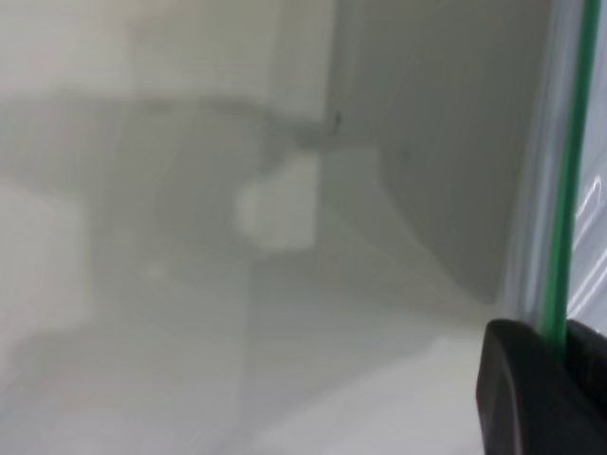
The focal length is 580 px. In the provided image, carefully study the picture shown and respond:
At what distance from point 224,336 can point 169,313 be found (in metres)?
0.021

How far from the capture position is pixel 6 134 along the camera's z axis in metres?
0.184

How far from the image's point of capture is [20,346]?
193 millimetres

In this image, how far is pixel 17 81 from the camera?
181 millimetres

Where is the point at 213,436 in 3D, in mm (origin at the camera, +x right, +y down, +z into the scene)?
(-35, 74, 214)

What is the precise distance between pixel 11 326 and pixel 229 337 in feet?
0.232

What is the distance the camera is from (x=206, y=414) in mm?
211

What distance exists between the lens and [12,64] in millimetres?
181

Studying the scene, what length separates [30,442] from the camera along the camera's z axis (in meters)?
0.199

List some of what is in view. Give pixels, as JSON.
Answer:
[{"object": "green strip", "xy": [568, 190]}]

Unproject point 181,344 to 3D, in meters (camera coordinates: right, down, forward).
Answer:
(-0.045, 0.039, 0.205)

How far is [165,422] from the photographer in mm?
208

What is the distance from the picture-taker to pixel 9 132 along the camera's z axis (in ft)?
0.603
